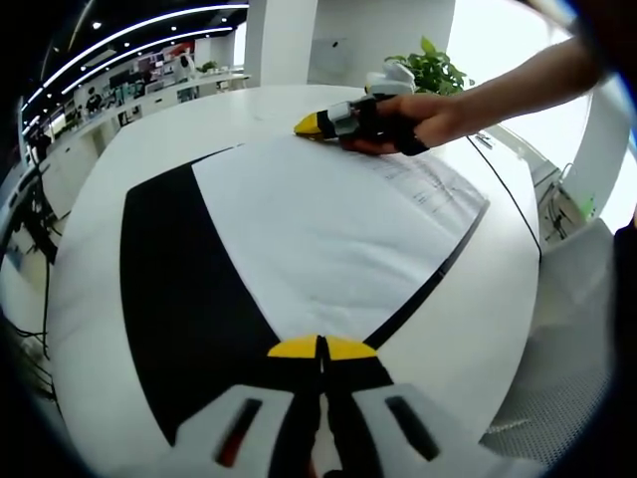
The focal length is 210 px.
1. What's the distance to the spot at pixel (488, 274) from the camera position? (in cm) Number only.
17.3
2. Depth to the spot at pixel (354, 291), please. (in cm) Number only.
14.5
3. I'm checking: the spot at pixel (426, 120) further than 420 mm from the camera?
Nope.
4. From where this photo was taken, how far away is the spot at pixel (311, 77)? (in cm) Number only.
281.4
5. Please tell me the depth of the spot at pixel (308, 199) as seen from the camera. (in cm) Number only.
20.6
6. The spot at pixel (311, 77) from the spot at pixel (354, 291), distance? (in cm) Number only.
388.0
